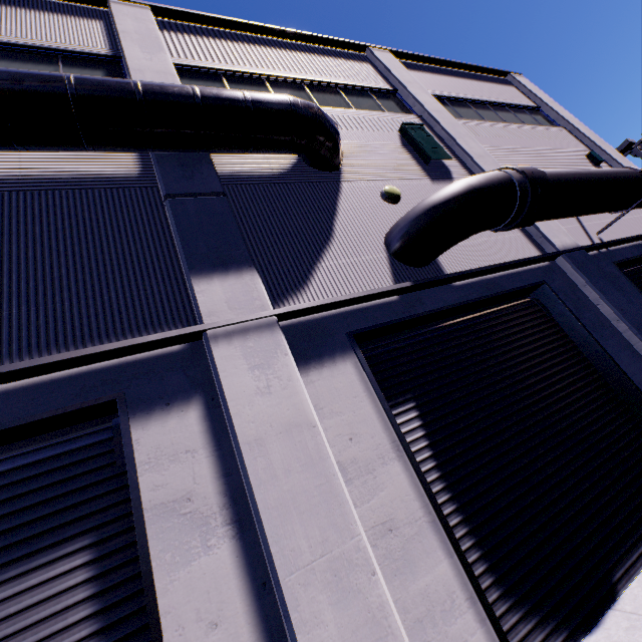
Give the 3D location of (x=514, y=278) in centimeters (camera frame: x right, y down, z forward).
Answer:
(407, -90, 677)

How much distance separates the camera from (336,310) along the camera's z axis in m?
5.05

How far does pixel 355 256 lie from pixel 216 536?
455 centimetres

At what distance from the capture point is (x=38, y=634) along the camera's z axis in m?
2.72

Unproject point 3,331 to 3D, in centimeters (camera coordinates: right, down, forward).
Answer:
(-358, 12, 362)

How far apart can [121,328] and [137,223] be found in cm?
187

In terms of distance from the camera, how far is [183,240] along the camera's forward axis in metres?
4.71

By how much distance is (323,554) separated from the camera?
314 centimetres

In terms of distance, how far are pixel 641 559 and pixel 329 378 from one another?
5.09 meters

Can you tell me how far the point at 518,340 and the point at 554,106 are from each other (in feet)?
45.2

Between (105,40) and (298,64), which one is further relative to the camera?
(298,64)

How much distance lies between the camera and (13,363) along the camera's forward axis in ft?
10.6

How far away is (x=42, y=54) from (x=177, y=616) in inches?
398

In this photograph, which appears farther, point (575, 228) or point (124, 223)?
point (575, 228)

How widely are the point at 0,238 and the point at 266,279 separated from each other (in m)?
3.46

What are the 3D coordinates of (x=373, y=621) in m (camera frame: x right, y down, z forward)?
(0.49, 2.77, 2.96)

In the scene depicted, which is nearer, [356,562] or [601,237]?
[356,562]

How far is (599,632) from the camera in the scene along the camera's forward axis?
12.4 feet

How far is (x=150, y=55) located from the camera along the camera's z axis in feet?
23.6

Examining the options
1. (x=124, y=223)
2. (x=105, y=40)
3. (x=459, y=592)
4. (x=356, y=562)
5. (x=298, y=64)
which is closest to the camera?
(x=356, y=562)

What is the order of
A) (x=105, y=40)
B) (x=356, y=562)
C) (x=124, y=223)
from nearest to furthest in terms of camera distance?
(x=356, y=562), (x=124, y=223), (x=105, y=40)

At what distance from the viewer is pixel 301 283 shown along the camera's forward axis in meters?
5.15

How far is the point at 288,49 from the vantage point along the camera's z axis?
32.8 feet
